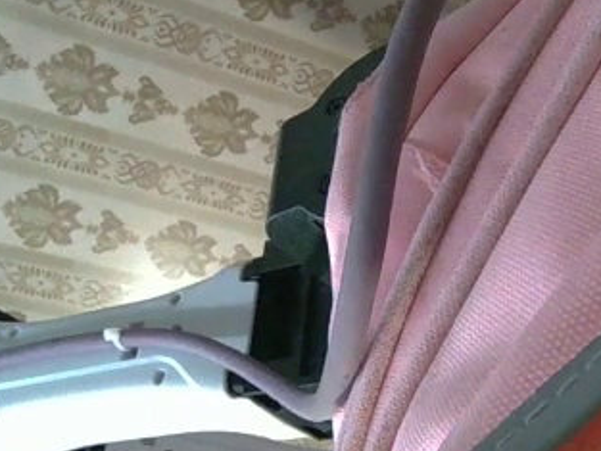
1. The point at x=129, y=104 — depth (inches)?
29.3 inches
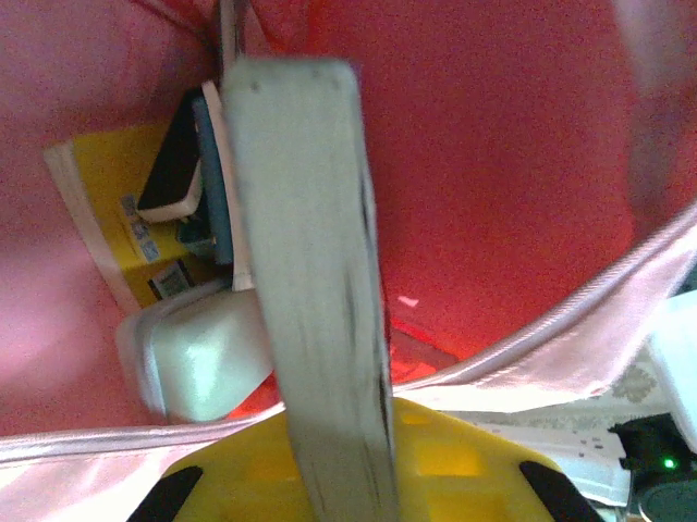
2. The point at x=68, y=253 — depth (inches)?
9.0 inches
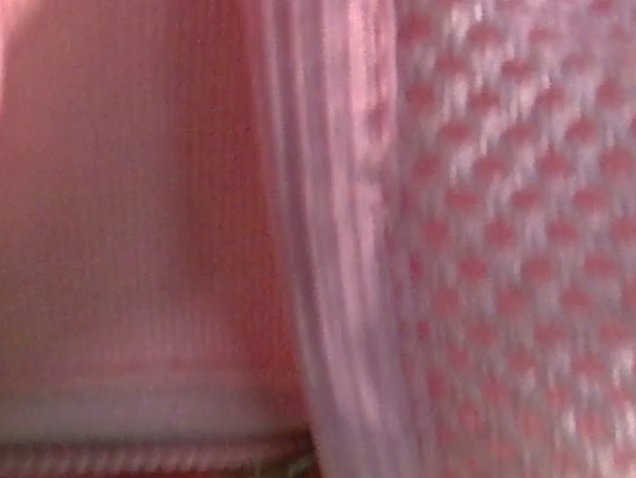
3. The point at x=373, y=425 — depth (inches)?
2.1 inches
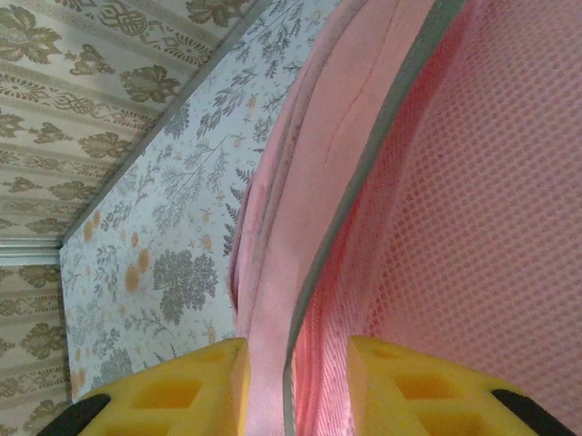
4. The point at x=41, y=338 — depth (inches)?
26.7 inches
